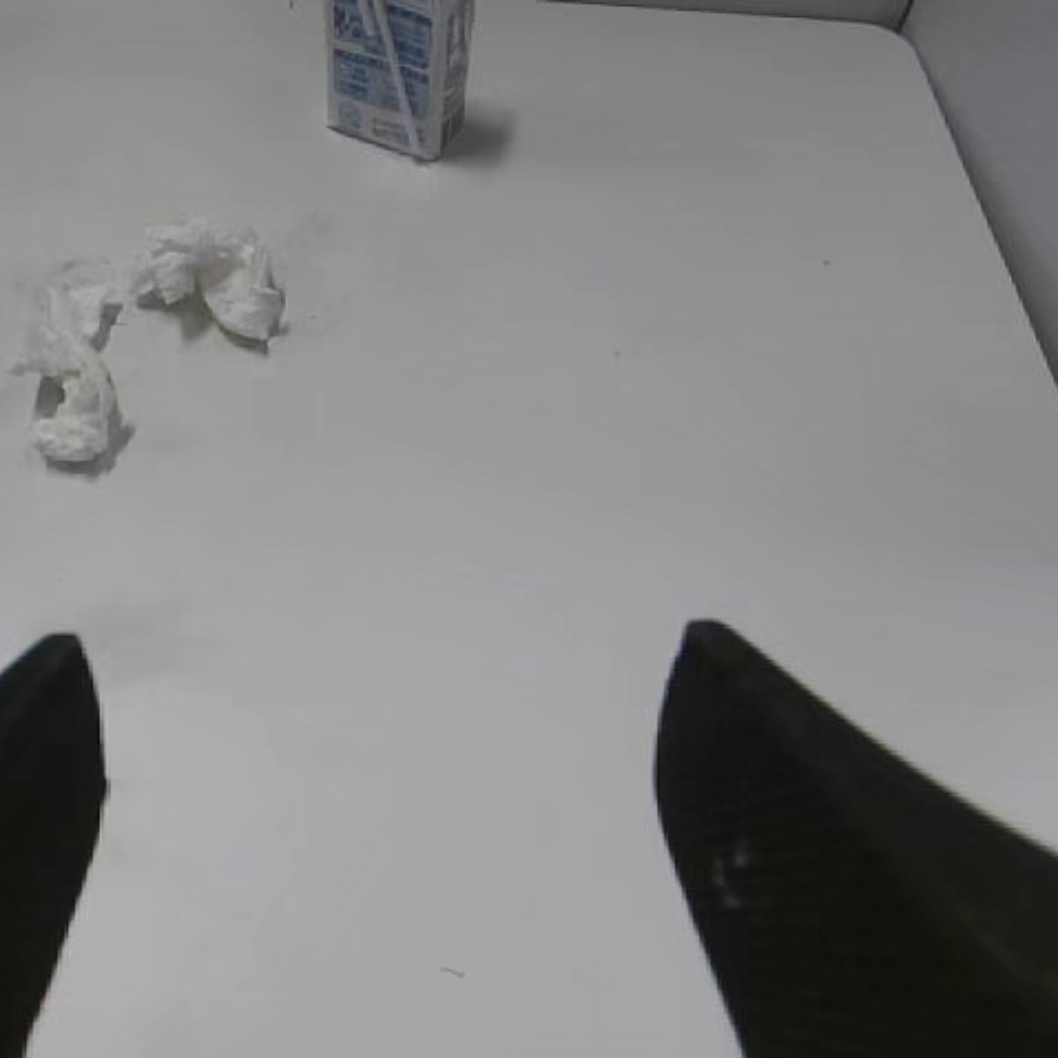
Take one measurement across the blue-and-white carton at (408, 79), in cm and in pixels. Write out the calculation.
Physical size ≈ 6.7 cm
Edges: (330, 79), (465, 79)
Size in pixels = 465 − 330 = 135 px
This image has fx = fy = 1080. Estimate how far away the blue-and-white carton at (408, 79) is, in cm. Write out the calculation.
Distance = focal length × physical size ÷ size in pixels = 1080 × 6.7 ÷ 135 = 53.6 cm
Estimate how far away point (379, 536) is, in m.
0.404
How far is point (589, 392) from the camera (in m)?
0.453
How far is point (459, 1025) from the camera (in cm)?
30.0
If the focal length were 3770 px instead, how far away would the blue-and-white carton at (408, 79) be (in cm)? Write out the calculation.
Distance = focal length × physical size ÷ size in pixels = 3770 × 6.7 ÷ 135 = 187.1 cm
